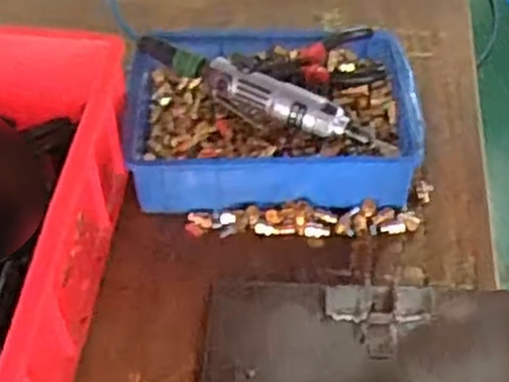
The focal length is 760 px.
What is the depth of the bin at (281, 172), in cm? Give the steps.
Edges: (123, 122), (425, 122)
Actual size ≈ 32.3 cm
Apparent size = 425 - 123 = 302 px
Depth = focal length · actual size / apparent size = 760 · 32.3 / 302 = 81.3 cm
